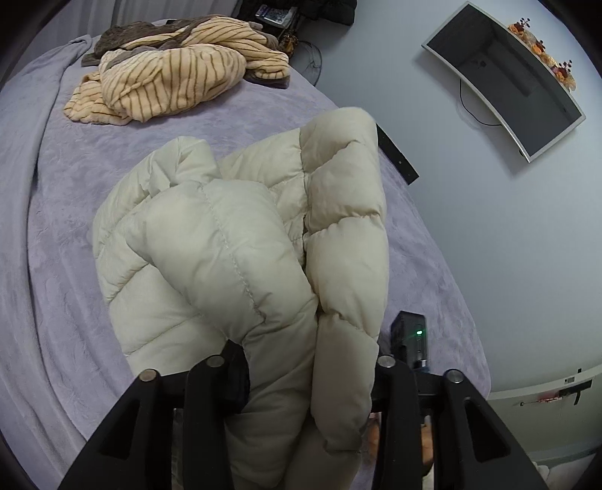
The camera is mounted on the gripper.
**Question:** Quick one: point column 222, row 95 nearer the lens than point column 440, row 212? Reply YES or NO.
**Answer:** YES.

**Question:** Find out if point column 448, row 96 is farther than 500 millimetres from the camera
Reply YES or NO.
**Answer:** YES.

**Question:** is the camera less than 43 millimetres away from point column 233, row 369
Reply YES or NO.
**Answer:** NO.

**Question:** Camera-wise, point column 153, row 147 or point column 475, row 278, which is closer? Reply in plain English.
**Answer:** Between point column 153, row 147 and point column 475, row 278, the one that comes first in depth is point column 153, row 147.

**Question:** Report the depth value at point column 230, row 81. Reply in plain English.
**Answer:** Looking through the camera, point column 230, row 81 is about 335 millimetres away.

**Question:** Give the 3D distance separating point column 233, row 369 and point column 153, row 147. Reply in plain English.
**Answer:** As the crow flies, point column 233, row 369 to point column 153, row 147 is 356 millimetres.

